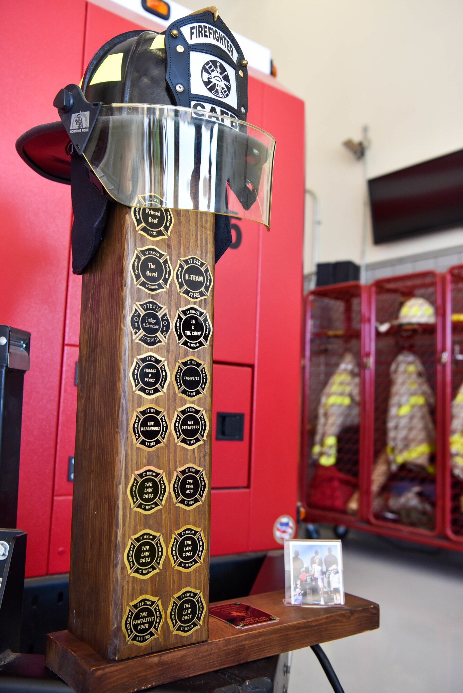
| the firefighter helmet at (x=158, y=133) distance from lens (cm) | 113.1 |
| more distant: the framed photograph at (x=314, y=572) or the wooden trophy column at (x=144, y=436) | framed photograph |
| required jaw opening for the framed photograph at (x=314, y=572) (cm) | 9.6 |
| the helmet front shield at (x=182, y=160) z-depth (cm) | 114.1 |
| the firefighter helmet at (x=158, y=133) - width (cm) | 32.2 |
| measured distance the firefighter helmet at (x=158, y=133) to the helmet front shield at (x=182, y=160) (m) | 0.050 |
